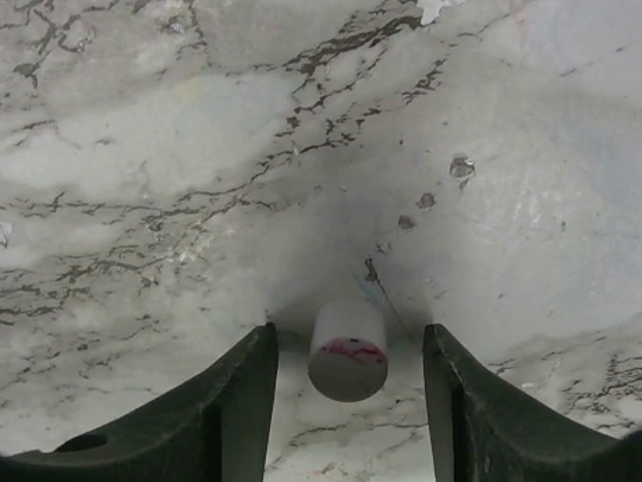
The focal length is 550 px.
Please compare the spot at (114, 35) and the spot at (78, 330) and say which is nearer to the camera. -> the spot at (114, 35)
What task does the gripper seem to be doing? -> It seems to be lining up to pick up the small object between its fingers.
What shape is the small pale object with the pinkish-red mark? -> A cylinder
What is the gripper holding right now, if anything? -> Nothing, its fingers are open
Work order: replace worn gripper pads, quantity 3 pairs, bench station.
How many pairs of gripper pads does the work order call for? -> 3 pairs
